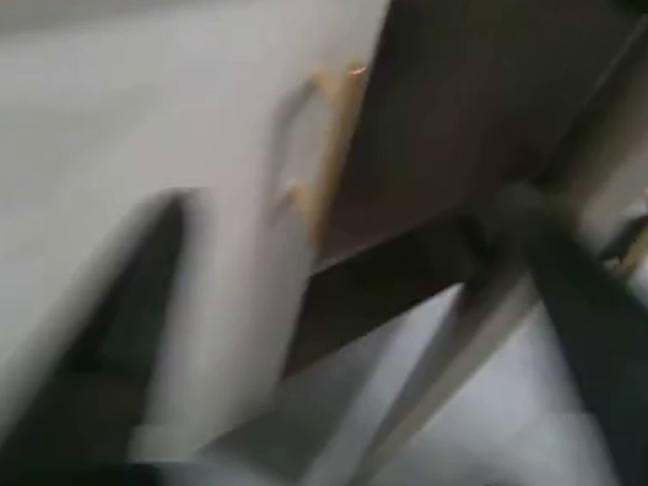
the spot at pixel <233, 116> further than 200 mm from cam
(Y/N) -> Y
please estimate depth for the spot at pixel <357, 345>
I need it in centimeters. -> Its depth is about 95.0 cm.
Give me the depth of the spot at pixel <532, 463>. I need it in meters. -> 0.879 m, roughly.
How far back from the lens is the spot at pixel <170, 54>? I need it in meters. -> Somewhere near 0.297 m.
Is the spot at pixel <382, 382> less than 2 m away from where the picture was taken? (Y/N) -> Y
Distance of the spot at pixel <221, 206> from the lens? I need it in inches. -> It's roughly 16.5 in from the lens.
